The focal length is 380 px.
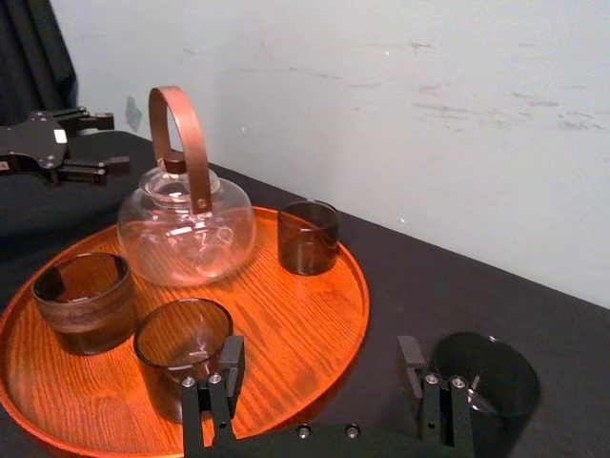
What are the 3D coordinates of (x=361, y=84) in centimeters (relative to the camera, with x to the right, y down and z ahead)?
(6.7, -18.3, 45.7)

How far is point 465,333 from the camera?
26.3 centimetres

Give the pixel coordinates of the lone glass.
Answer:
[491,373]

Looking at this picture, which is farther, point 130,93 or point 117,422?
point 130,93

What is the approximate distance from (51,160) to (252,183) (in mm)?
309

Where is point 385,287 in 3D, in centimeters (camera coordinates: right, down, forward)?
(8.3, 5.6, 39.7)

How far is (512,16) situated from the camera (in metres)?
0.34

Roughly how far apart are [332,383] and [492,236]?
0.27 meters

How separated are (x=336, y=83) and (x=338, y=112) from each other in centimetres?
3.5

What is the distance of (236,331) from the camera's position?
336 millimetres

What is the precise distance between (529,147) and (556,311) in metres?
0.17

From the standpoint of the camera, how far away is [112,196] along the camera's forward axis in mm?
574

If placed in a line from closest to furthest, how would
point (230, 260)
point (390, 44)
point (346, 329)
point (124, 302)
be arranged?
point (124, 302)
point (346, 329)
point (230, 260)
point (390, 44)

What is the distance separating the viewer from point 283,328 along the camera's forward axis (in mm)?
340

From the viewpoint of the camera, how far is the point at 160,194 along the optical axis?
14.30 inches

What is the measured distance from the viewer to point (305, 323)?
34.6 centimetres

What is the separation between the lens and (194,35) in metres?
0.61

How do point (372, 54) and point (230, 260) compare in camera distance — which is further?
point (372, 54)
